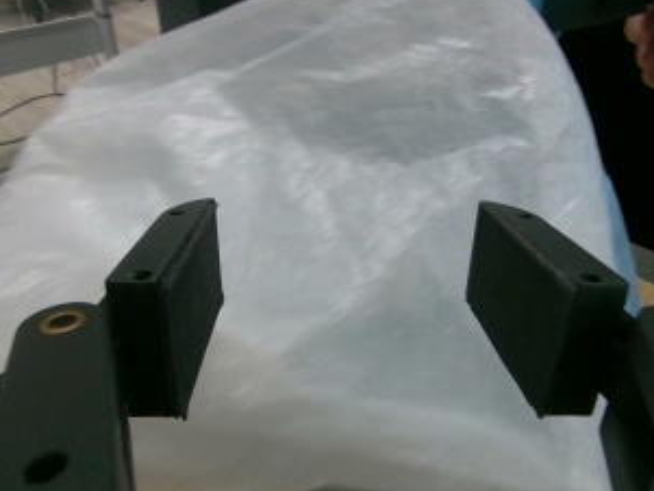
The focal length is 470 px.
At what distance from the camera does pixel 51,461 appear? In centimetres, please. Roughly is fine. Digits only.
5
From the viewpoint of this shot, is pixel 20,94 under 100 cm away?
no
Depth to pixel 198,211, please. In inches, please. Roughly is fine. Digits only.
4
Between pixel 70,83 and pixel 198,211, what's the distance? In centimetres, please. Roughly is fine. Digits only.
245
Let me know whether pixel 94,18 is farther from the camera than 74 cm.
yes
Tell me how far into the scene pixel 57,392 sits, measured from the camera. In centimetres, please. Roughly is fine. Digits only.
6
